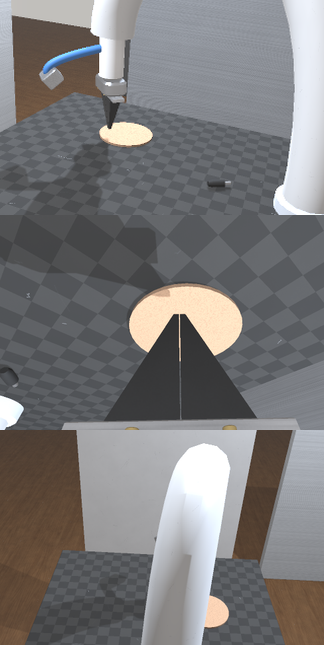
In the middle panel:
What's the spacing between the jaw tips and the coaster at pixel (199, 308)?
23 mm
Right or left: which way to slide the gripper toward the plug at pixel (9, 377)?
Left
